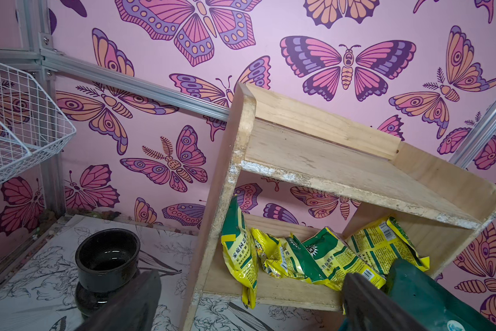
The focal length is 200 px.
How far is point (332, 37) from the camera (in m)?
0.511
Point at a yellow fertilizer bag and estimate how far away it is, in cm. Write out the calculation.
Position in the image: (382, 243)
Endpoints: (372, 267), (407, 237)
Size in pixels = sqrt((407 - 372)^2 + (267 - 237)^2) = 46 px
Physical size ≈ 8.5 cm
Distance from the camera = focal length * physical size / size in pixels = 200 * 8.5 / 46 = 37.0 cm
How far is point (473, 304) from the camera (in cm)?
56.4
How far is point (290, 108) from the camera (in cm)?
37.9
